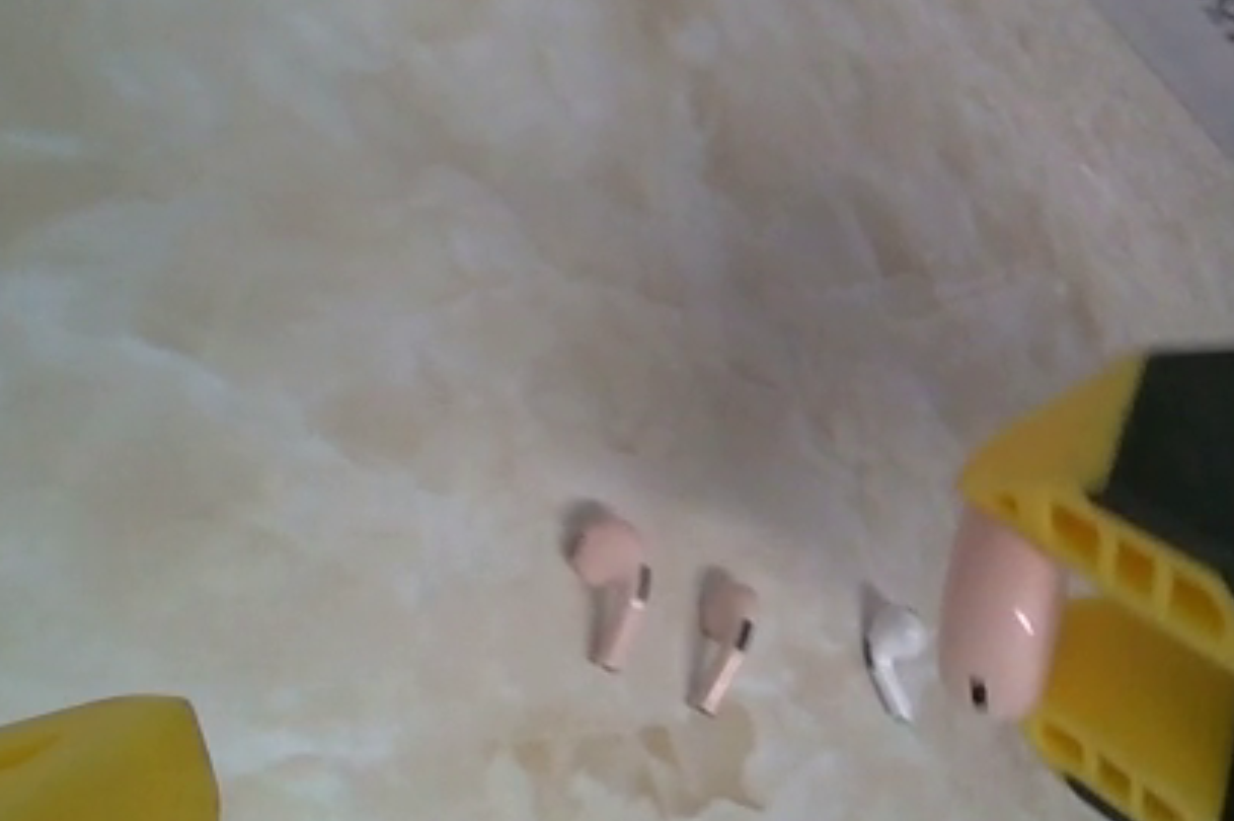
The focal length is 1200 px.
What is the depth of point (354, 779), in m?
0.22
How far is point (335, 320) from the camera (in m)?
0.24
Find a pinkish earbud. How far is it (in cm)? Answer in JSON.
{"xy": [727, 621], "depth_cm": 29.4}
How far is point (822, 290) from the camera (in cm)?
38.1
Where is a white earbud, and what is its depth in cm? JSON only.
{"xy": [895, 637], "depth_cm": 34.5}
